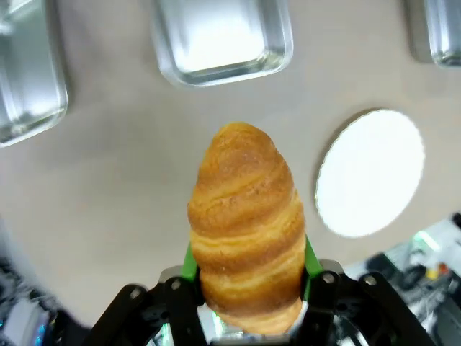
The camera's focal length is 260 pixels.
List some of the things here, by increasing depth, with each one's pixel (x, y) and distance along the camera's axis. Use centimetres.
- silver metal tray: [33, 94]; 25.0 cm
- silver metal tray: [197, 42]; 26.9 cm
- white round plate: [369, 175]; 38.0 cm

